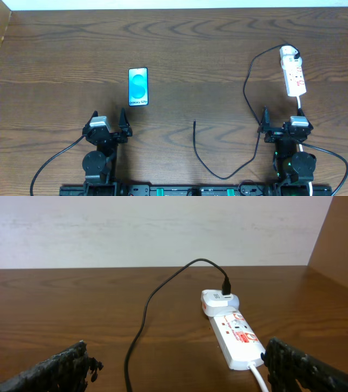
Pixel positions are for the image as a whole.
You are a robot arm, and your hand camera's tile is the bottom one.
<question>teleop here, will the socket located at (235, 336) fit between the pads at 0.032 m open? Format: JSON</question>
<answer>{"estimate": false}</answer>
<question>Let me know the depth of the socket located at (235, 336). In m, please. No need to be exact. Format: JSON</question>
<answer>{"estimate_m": 0.30}</answer>
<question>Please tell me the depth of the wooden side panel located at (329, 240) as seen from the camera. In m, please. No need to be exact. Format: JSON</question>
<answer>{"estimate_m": 0.56}</answer>
